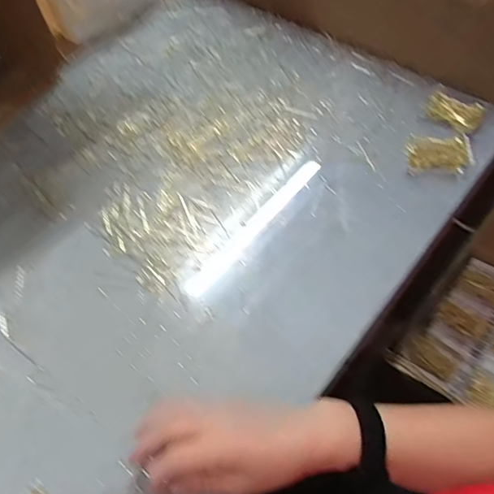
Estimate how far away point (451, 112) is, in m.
0.568
